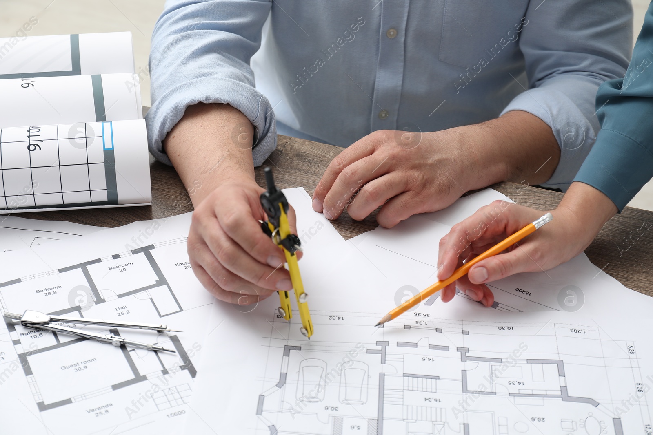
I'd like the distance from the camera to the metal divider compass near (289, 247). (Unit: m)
0.561
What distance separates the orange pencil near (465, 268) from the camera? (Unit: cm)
64.0
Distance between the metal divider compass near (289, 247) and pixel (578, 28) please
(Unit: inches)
18.9
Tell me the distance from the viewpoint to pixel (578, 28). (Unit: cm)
82.7
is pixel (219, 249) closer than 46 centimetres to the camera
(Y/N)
N
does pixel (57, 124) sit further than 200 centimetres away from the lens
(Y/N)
N
